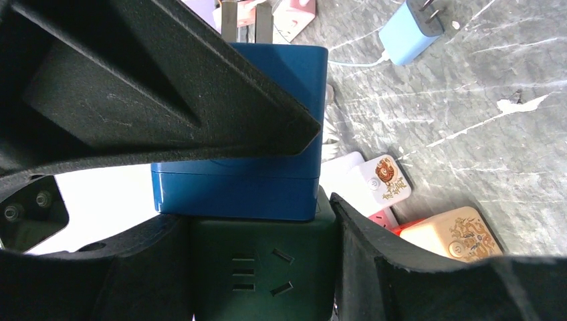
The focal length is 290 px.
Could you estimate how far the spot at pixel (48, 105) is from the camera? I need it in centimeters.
8.1 cm
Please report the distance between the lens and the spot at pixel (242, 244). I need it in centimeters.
10.3 cm
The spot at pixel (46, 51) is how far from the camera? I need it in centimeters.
7.6 cm
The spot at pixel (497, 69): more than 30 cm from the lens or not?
no
